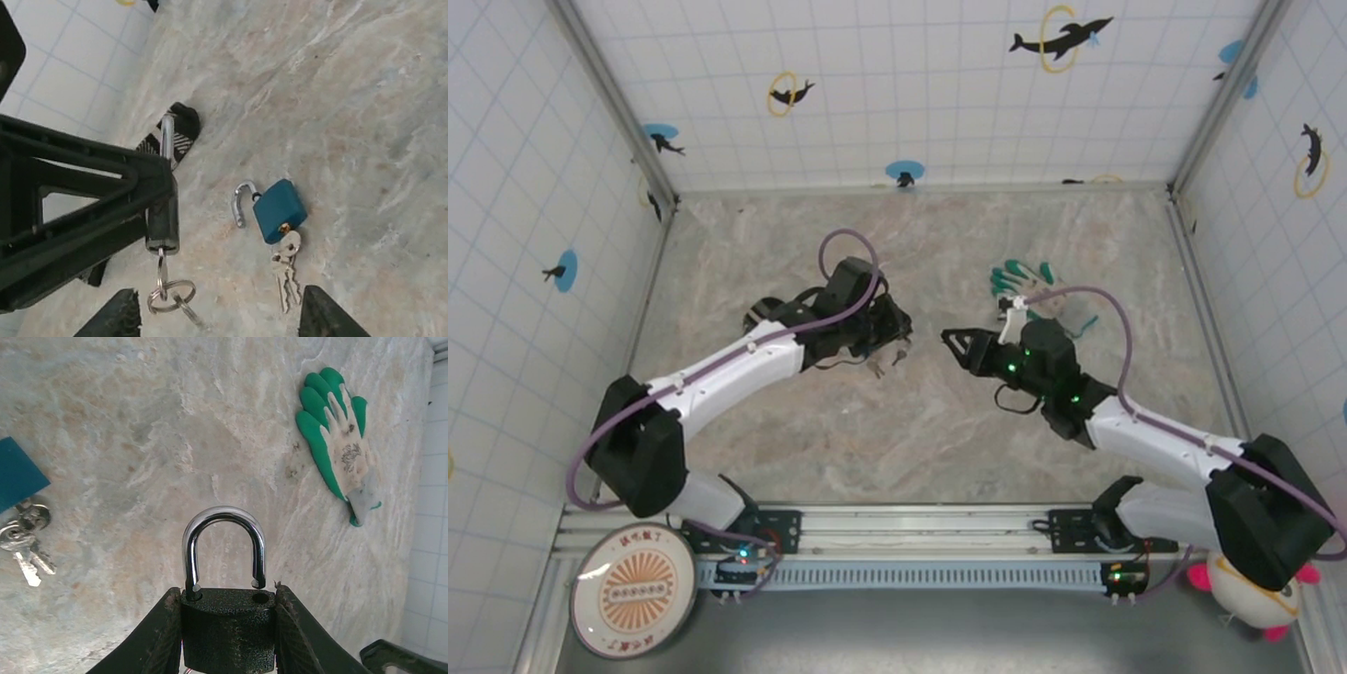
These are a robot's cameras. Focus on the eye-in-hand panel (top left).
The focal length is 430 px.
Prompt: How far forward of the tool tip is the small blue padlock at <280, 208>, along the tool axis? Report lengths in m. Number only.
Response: 0.192

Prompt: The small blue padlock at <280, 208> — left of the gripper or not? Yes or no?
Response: No.

